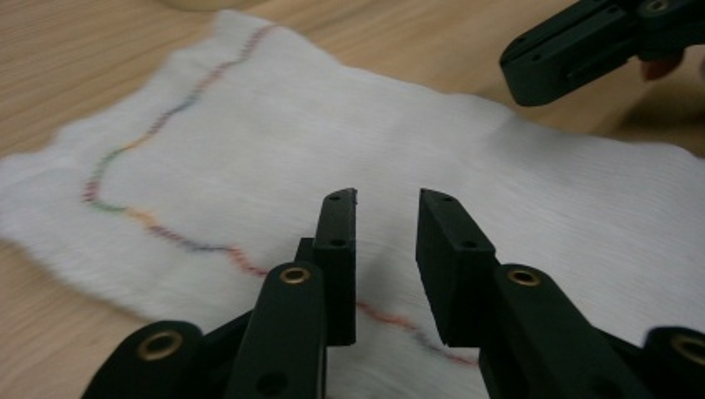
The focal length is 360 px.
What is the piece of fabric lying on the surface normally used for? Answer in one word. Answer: Wiping
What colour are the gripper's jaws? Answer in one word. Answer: Black
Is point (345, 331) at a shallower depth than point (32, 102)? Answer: Yes
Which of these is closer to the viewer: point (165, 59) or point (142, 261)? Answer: Point (142, 261)
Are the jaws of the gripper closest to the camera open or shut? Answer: The jaws are open, with a gap between them.
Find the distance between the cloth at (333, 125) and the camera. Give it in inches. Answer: About 6.6 in
